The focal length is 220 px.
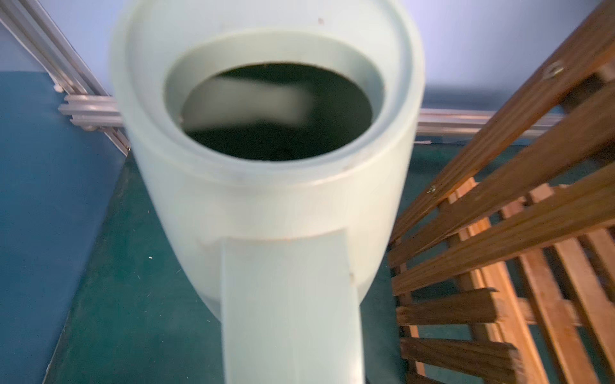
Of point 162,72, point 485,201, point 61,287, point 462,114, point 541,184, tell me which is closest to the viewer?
point 162,72

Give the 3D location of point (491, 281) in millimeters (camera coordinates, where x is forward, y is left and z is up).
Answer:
(168, -147, -58)

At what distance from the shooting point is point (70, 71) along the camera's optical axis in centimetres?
30.4

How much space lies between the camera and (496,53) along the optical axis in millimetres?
328

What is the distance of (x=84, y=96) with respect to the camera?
1.014ft

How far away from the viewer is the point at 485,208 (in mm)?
165

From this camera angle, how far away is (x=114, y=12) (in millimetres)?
256

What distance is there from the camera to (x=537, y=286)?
0.173 m

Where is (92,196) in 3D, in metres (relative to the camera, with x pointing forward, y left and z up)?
(0.323, 0.319, 0.009)

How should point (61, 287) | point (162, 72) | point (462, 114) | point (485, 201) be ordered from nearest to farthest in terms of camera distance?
point (162, 72)
point (485, 201)
point (61, 287)
point (462, 114)

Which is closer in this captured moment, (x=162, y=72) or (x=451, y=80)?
(x=162, y=72)

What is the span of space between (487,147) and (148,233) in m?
0.407

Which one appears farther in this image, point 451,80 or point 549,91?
point 451,80

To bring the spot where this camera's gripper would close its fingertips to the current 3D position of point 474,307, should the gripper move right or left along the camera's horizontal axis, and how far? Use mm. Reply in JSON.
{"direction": "right", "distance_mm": 134}

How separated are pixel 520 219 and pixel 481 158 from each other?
0.184ft

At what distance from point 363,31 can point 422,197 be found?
22.3cm

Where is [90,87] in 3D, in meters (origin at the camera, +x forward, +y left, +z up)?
(0.324, 0.322, 0.163)

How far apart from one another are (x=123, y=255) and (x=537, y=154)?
0.441m

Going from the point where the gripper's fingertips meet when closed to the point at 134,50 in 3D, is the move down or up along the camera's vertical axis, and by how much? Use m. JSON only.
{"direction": "up", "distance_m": 0.088}

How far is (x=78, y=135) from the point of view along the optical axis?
1.054 ft

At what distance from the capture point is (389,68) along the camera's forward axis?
0.199 ft

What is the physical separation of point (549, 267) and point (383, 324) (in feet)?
0.584

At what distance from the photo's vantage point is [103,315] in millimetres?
270

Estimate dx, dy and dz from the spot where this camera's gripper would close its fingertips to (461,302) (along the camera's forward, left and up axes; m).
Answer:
(0.086, -0.133, -0.029)

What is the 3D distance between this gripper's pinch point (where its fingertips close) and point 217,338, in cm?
23.2

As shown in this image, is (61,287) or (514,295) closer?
(514,295)
